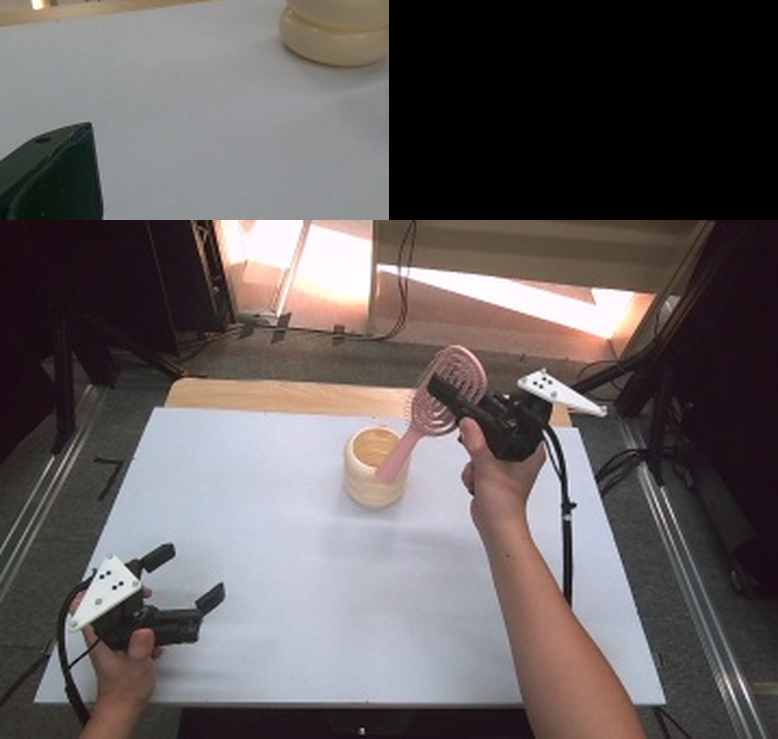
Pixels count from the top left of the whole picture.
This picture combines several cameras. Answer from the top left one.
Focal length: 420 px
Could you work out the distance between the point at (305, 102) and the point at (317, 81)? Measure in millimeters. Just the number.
36
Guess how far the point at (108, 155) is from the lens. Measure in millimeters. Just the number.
244
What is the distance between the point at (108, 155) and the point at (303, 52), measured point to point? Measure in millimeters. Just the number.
189
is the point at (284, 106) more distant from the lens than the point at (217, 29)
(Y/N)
N
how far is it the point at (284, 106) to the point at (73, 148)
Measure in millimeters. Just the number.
223
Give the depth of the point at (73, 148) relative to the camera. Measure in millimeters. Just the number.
85
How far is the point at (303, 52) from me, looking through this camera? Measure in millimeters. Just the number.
346
